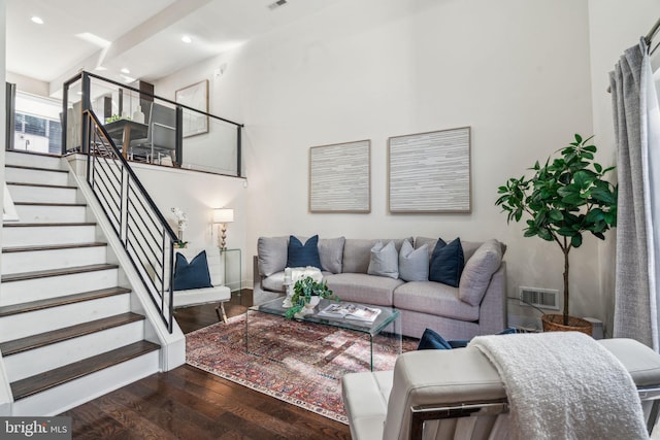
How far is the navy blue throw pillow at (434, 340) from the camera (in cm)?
102.7
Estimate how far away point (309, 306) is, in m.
2.535
